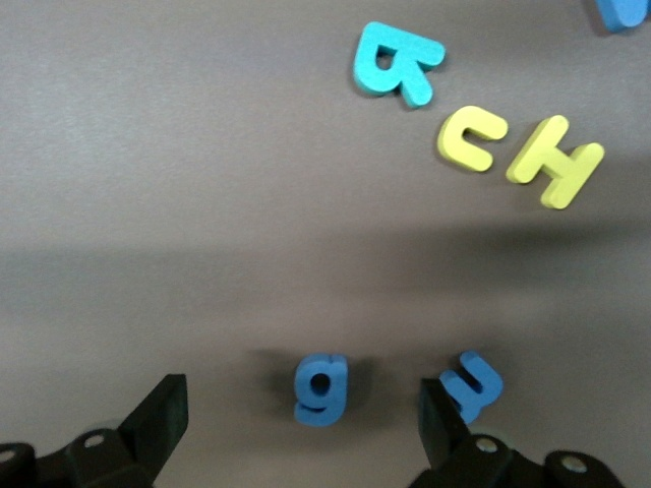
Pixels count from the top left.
<question>Does the point at 206,216 fall at a range of less than 300 millimeters from the camera?</question>
<answer>yes</answer>
<question>Taking depth into account, what's the distance between the point at 206,216 and the point at 106,288? I need it in mm. Number only.</question>
<answer>56</answer>
<question>Tell me how far it is between the point at 618,260 and the point at 85,147. I need it in mm. Number only.</question>
<answer>243</answer>
